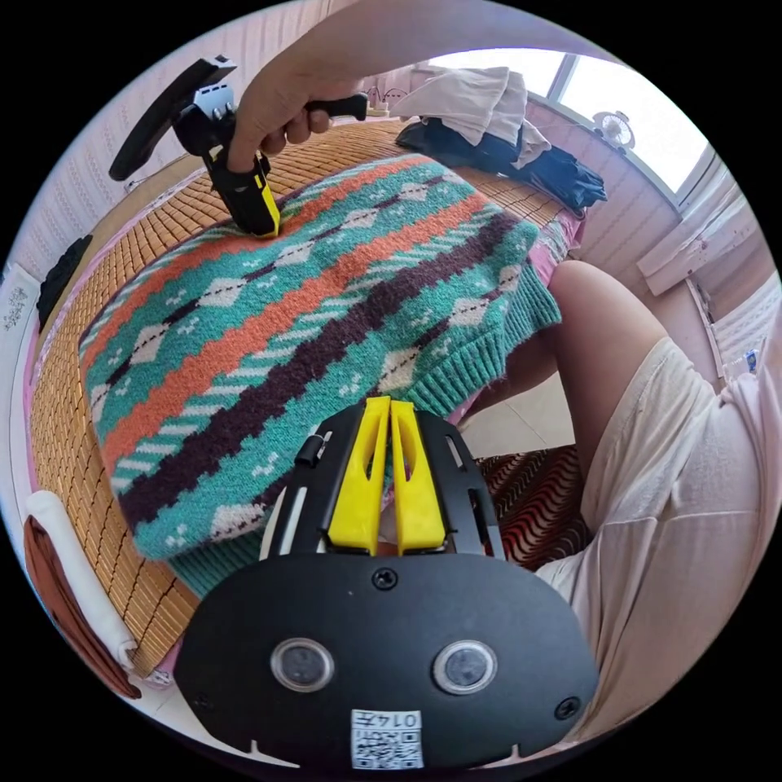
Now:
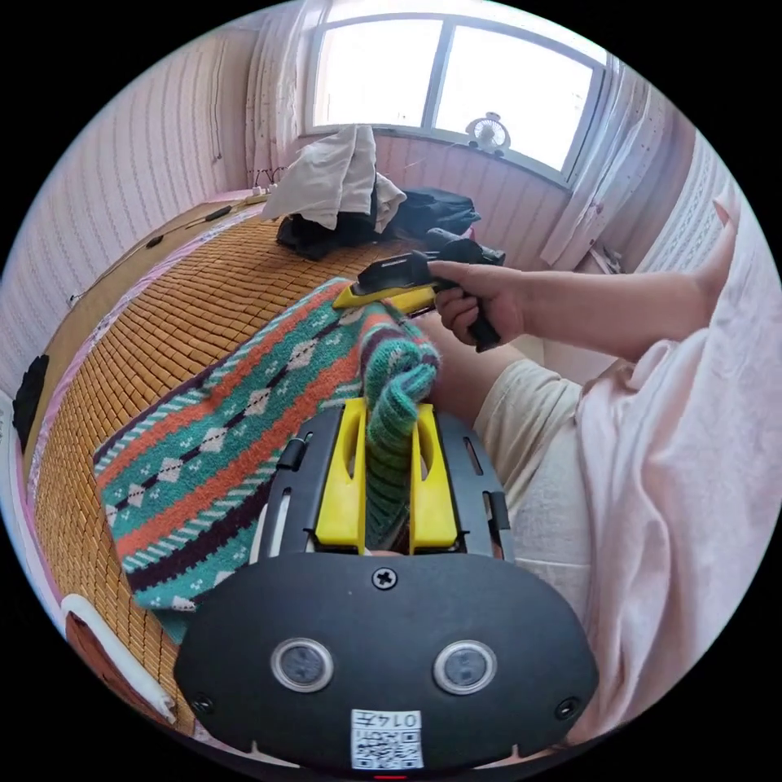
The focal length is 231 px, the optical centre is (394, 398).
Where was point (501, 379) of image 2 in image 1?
[658, 347]
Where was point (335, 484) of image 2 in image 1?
moved
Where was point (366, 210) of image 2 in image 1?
[513, 141]
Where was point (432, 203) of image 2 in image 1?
[575, 164]
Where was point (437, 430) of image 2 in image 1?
moved
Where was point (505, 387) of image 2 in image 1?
[662, 356]
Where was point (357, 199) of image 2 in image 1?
[505, 128]
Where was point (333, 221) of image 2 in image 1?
[477, 137]
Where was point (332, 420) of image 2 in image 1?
moved
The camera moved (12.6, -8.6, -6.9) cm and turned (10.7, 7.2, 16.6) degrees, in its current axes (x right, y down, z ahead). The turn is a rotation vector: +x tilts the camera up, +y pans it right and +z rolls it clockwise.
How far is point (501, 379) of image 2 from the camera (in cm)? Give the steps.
Match in image 1: (658, 347)
Lens distortion: too large to triangulate
Estimated depth: about 27.6 cm
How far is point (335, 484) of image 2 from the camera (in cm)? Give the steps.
Match in image 1: it moved, so can't triangulate
Estimated depth: about 7.5 cm
